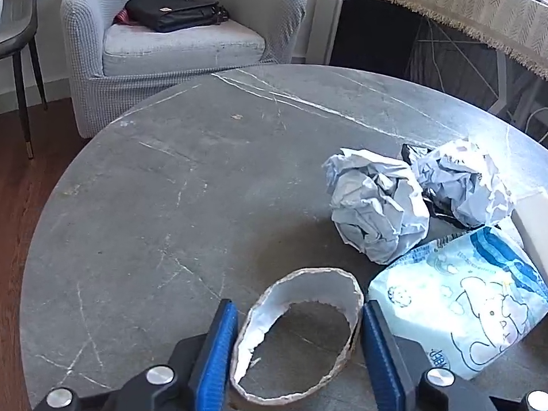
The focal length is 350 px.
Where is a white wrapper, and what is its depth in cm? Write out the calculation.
Pixel: (379, 208)
Edges: (333, 222), (416, 181)
Apparent size = √((416 - 333)² + (222 - 181)²) = 93 px
True size ≈ 4.1 cm
Depth = focal length × true size / apparent size = 350 × 4.1 / 93 = 15.4 cm
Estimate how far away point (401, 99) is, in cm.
34.1
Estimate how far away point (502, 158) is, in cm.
28.9
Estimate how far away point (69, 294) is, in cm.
12.7
